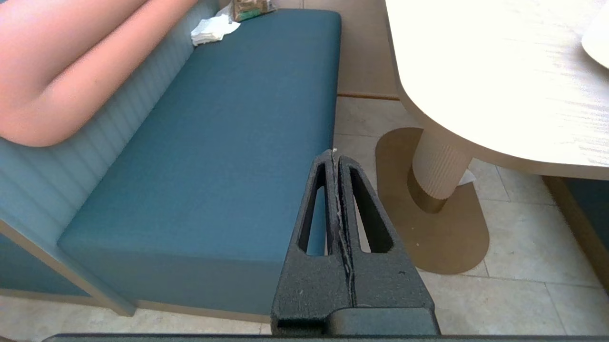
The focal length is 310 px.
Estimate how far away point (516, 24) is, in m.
0.580
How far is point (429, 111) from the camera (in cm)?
38.5
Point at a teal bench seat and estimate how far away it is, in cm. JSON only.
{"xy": [178, 232], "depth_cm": 58.0}
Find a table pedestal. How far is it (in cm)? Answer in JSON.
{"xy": [432, 207], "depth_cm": 116.0}
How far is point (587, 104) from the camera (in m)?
0.407
